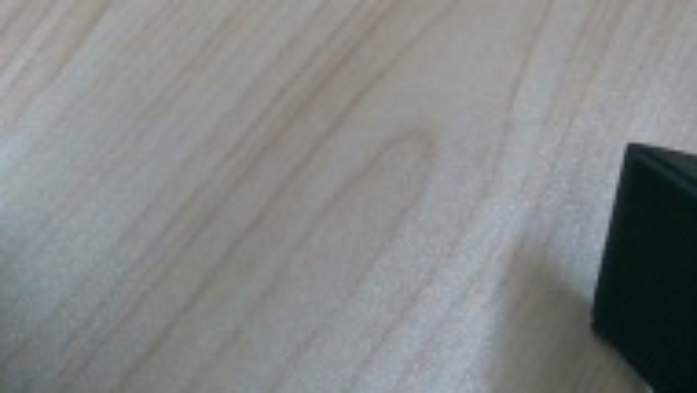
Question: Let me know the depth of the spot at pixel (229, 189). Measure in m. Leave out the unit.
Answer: 0.106

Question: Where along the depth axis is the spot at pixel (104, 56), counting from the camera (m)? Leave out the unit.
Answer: 0.111

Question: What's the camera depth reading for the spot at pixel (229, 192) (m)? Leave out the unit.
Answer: 0.106

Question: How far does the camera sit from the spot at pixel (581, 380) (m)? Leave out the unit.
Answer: 0.104

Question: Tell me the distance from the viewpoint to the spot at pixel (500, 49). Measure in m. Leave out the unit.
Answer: 0.123

